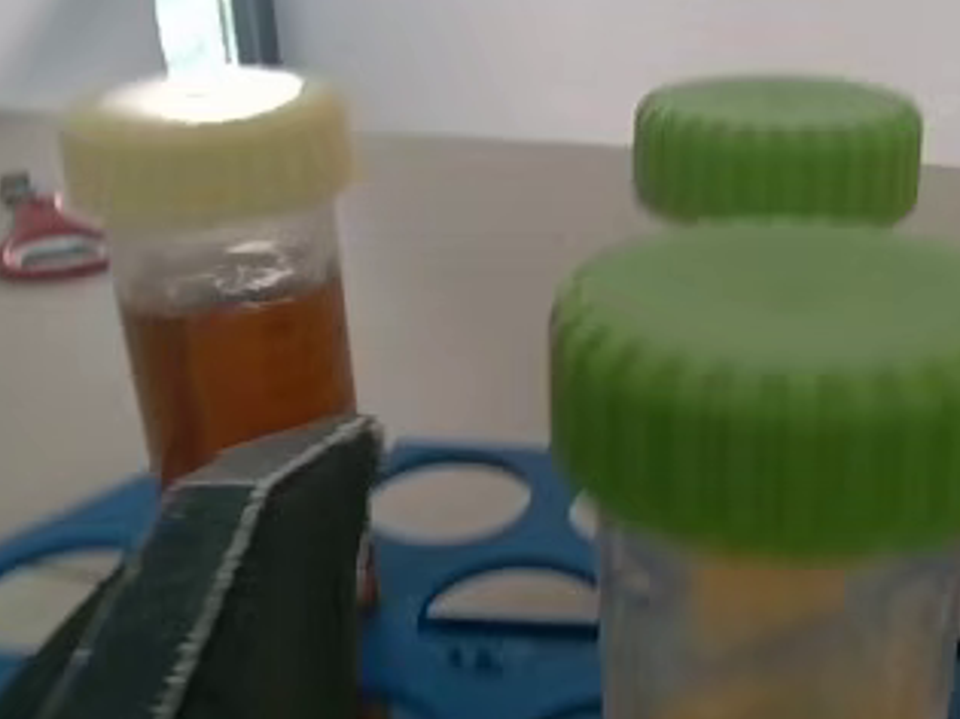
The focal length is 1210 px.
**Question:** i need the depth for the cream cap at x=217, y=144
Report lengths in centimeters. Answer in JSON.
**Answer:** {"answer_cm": 14.0}

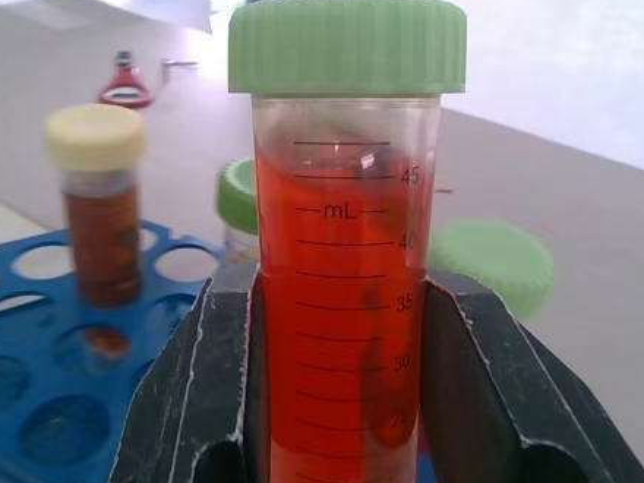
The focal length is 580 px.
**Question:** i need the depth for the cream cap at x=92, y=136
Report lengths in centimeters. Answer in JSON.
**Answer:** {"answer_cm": 19.4}

